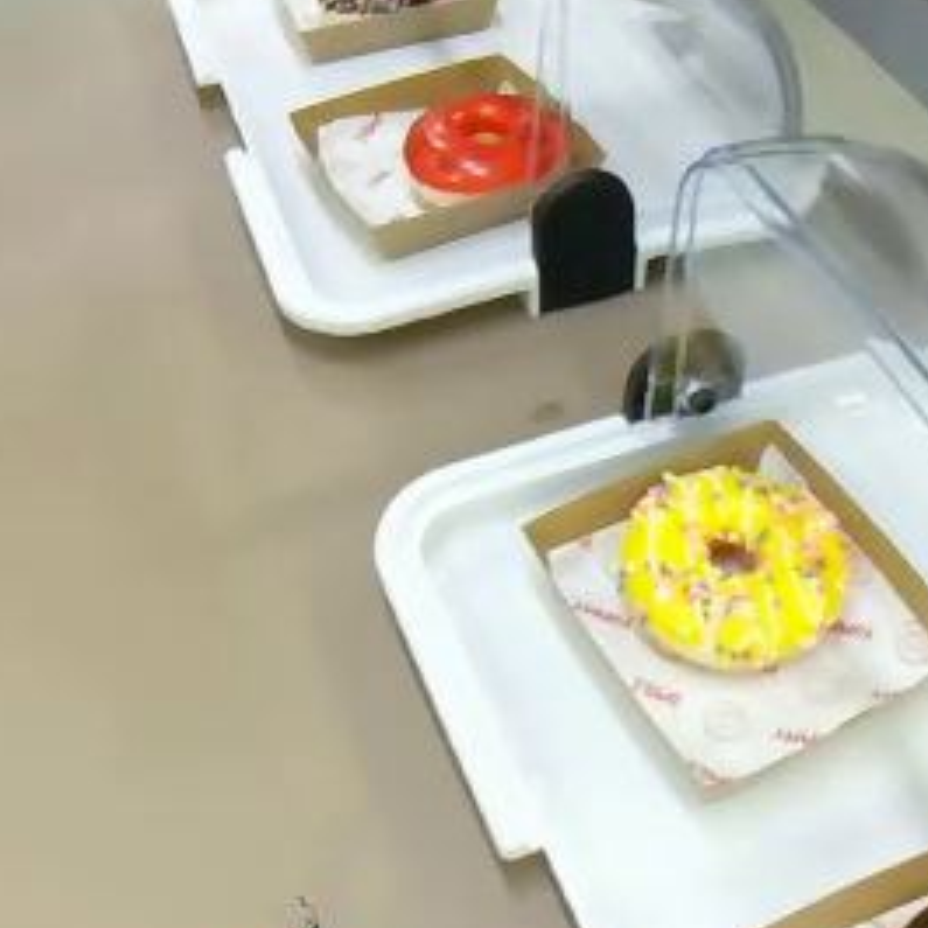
<question>Sliding the yellow donut at [737, 572] away from the red-glazed donut at [488, 141]? Push it right or left, as the camera sees it?</question>
<answer>right</answer>
<question>If the red-glazed donut at [488, 141] is pushed straight away from the yellow donut at [737, 572], which way does the red-glazed donut at [488, 141] slide in the image, left or right?</question>
<answer>left</answer>
